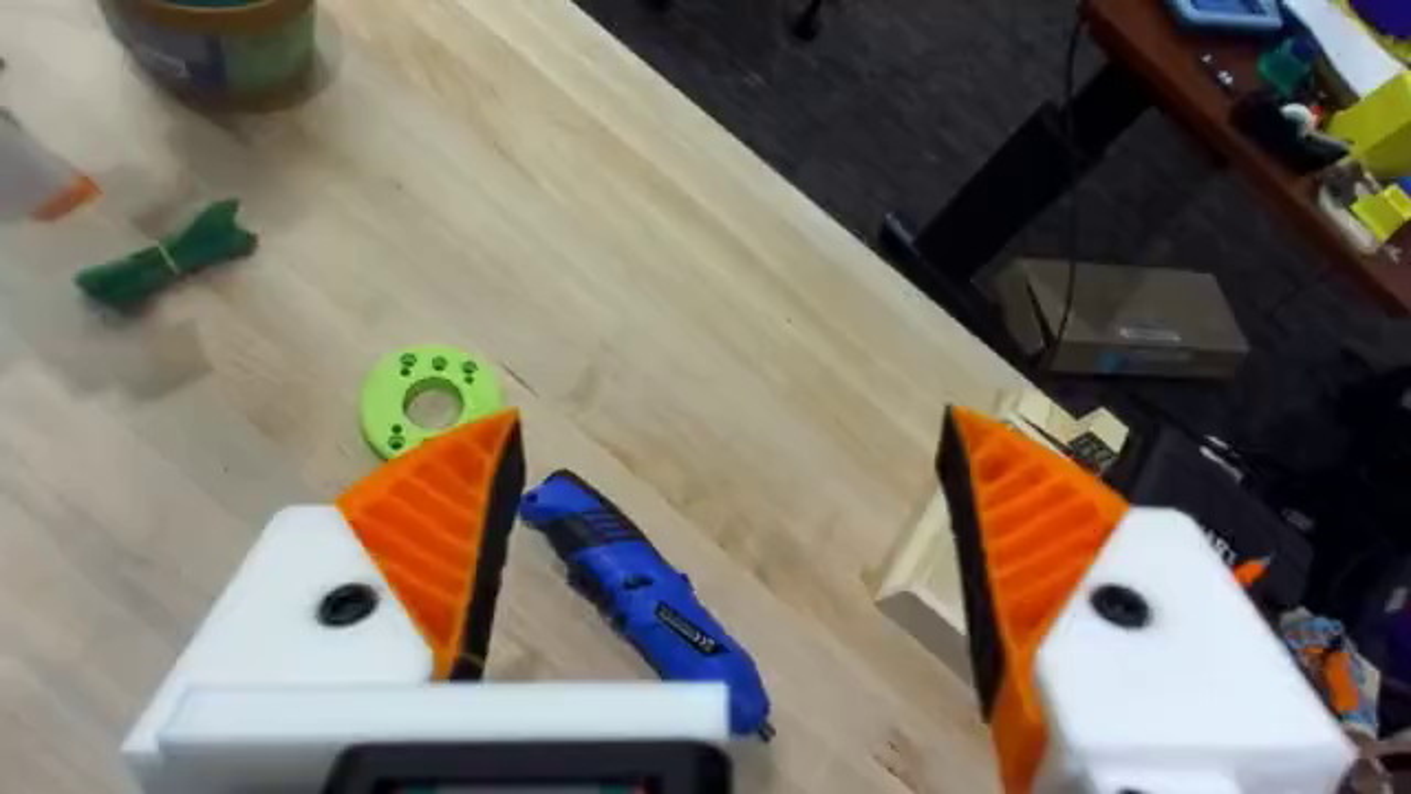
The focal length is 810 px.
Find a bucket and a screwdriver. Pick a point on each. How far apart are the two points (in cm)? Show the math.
Bucket: at (217, 40), depth ≈ 52.3 cm
Screwdriver: at (642, 596), depth ≈ 49.6 cm
Offset across the image ≈ 45.0 cm
Depth offset = 52.3 - 49.6 = 2.7 cm
Distance = √(offset across the image² + depth offset²) = √(45.0² + 2.7²) = 45.1 cm
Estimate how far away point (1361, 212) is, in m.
1.219
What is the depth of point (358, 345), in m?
0.544
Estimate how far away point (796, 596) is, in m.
0.571
